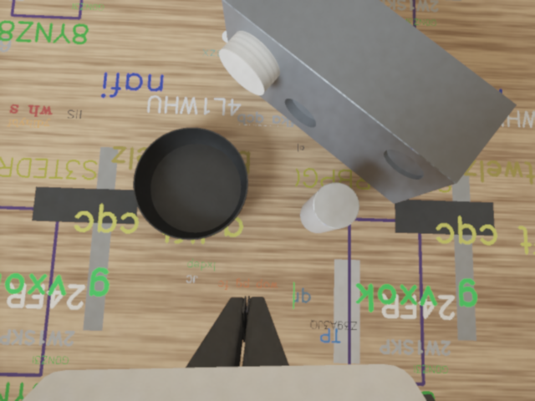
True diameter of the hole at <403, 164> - 0.028 meters
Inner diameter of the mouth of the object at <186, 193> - 0.083 meters
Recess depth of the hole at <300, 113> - 0.008 meters
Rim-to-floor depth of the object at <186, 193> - 0.022 meters
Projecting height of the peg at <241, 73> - 0.017 meters
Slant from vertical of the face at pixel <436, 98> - 90°
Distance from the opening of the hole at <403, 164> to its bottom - 0.003 meters
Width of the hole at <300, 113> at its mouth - 0.031 meters
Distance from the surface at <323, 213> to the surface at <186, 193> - 0.118 meters
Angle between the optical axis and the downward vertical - 8°
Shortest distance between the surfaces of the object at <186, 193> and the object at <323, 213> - 0.044 meters
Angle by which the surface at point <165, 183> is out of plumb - 90°
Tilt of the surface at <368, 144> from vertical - 0°
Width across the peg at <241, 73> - 0.040 meters
